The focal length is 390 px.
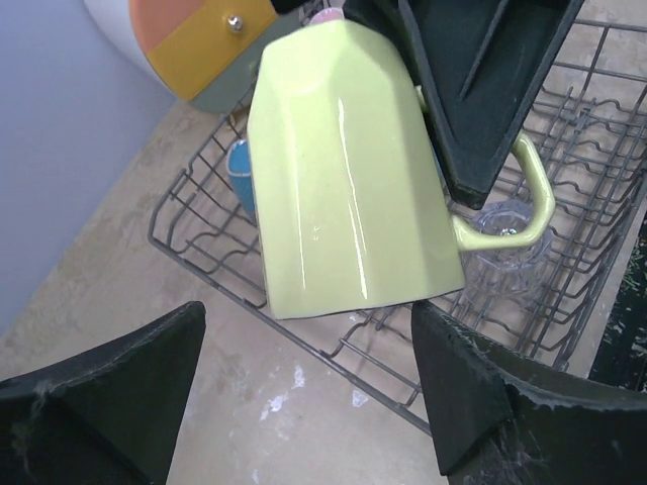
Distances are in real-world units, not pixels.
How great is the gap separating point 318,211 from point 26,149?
59.0cm

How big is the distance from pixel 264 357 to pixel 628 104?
20.05 inches

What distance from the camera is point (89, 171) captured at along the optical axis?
615mm

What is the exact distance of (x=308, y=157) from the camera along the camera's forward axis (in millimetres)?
136

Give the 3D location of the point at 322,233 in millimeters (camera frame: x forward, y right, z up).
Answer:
(133, -2, 4)

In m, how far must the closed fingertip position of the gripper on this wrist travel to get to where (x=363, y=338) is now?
0.29

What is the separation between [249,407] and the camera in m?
0.43

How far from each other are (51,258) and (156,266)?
0.665ft

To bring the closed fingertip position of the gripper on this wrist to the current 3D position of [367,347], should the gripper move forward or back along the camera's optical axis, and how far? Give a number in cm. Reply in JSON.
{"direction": "forward", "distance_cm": 27.5}

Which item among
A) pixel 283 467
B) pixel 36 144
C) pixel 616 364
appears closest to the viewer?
pixel 616 364

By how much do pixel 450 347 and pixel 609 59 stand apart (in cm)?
55.3

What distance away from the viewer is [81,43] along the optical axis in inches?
21.51

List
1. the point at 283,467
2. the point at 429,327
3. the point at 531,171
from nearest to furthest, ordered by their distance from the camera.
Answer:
1. the point at 429,327
2. the point at 531,171
3. the point at 283,467

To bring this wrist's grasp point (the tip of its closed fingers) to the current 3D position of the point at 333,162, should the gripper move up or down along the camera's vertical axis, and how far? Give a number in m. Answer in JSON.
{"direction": "up", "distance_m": 0.053}

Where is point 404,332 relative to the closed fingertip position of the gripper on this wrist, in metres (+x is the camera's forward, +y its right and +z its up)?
(0.269, 0.089, -0.067)

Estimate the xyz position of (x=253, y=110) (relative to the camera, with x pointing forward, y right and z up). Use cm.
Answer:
(15.7, -3.0, 5.4)

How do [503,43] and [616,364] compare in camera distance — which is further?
[616,364]

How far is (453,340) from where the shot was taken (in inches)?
4.03

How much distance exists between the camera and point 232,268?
512 mm

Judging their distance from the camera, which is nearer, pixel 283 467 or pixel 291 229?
pixel 291 229

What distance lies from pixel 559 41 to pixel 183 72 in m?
0.48

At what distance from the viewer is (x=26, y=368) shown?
0.55m

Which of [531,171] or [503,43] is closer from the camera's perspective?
[503,43]

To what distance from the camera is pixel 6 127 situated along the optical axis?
511mm

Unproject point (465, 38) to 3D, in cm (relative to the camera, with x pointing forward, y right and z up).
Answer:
(12.7, 4.5, 6.8)

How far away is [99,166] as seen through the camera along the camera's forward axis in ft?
2.05

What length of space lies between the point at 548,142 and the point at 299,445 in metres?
0.44
